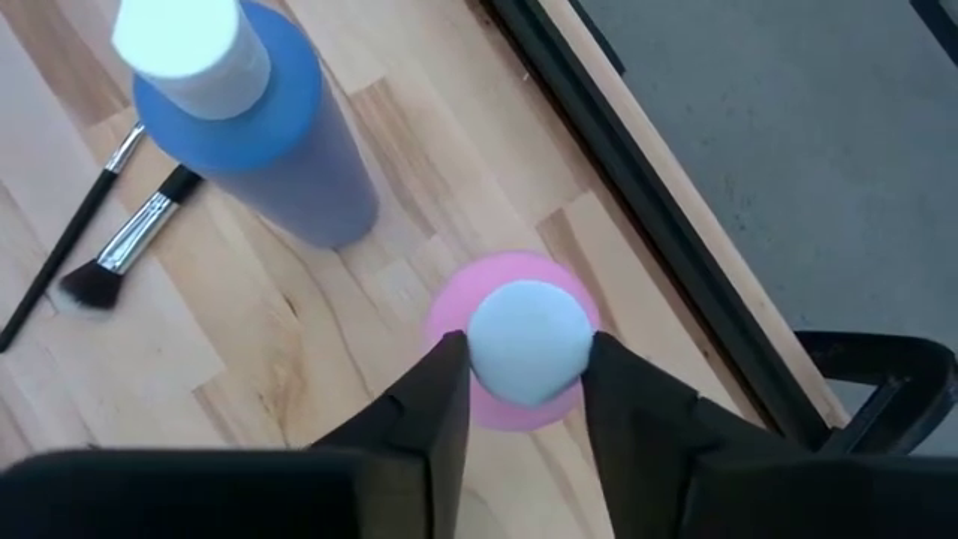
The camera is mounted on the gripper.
Input: Which vertical direction in the image leads the gripper toward the blue bottle?
Output: Up
Input: Does the blue bottle have to shift right or left so it's in the horizontal middle of the photo?
Output: Right
Input: Gripper to the right of the white cap at (187,44)?
Output: Yes
Input: Would the fingertips end up short of the blue bottle if the gripper moved forward exactly 2.1 centimeters?
Output: Yes
